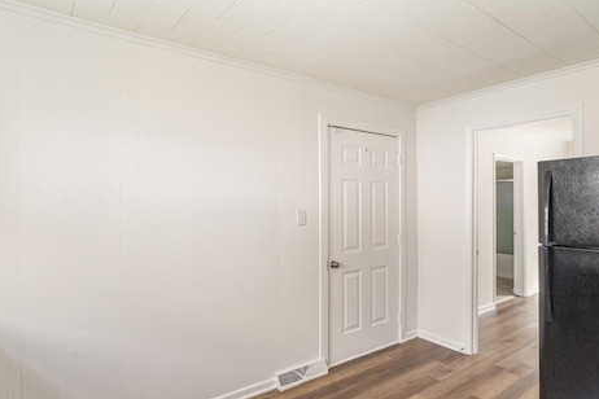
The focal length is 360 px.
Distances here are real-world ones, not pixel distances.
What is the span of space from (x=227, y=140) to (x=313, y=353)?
1834mm

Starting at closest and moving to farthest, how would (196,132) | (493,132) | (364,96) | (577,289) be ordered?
(577,289) < (196,132) < (364,96) < (493,132)

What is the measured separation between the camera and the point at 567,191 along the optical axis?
1.90m

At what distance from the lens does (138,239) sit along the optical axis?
228 cm

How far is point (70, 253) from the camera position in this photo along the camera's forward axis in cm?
209

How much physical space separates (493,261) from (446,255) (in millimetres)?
1738

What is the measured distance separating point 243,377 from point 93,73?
218cm

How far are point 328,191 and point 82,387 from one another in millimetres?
2100

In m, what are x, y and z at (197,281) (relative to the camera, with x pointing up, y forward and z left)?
(-0.55, 2.46, 0.67)

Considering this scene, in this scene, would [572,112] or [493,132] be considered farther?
[493,132]

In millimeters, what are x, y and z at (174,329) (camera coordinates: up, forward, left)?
(-839, 2375, 793)

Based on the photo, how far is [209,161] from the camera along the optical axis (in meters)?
2.52

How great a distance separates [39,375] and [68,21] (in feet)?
6.22

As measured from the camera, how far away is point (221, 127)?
8.44 ft

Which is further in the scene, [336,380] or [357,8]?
[336,380]

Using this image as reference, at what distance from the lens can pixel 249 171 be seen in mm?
2674

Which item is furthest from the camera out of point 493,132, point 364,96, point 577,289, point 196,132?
point 493,132

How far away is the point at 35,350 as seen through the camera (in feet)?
6.54

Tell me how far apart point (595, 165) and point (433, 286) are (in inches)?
82.5

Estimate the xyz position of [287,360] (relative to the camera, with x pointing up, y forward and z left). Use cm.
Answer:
(-127, 283, 9)

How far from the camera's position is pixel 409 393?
2618mm

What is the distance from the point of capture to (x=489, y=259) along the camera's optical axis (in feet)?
15.2

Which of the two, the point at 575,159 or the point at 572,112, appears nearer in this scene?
the point at 575,159
